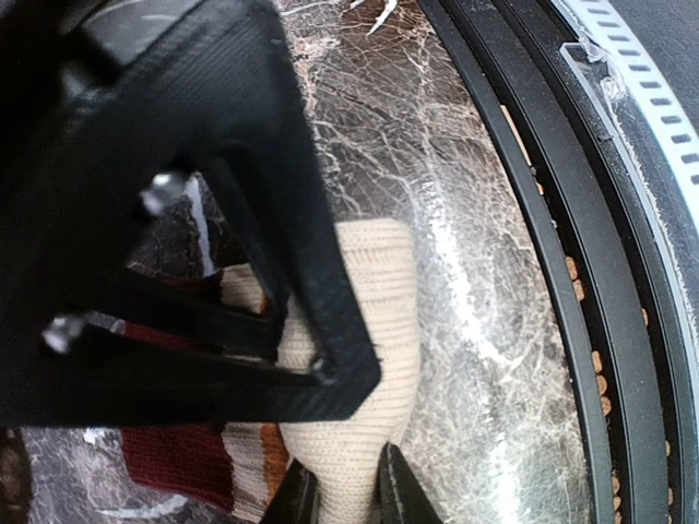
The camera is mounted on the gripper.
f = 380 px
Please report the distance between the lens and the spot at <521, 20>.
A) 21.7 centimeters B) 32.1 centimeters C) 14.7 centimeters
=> C
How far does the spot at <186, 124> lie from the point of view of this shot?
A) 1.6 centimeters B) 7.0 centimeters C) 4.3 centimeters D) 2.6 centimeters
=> C
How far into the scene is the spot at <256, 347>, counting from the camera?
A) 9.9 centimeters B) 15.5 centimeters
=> A
